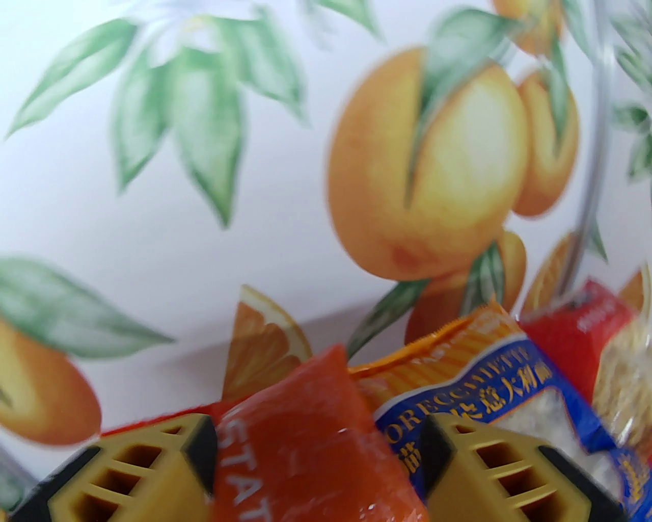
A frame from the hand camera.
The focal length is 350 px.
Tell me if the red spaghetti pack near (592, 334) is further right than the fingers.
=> Yes.
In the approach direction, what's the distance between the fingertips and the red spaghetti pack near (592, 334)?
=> 8.0cm or so.
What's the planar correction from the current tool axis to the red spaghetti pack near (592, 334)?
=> Shift 22.8cm right and 5.8cm down.
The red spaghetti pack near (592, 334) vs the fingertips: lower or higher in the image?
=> In the image, the red spaghetti pack near (592, 334) appears higher than the fingertips.
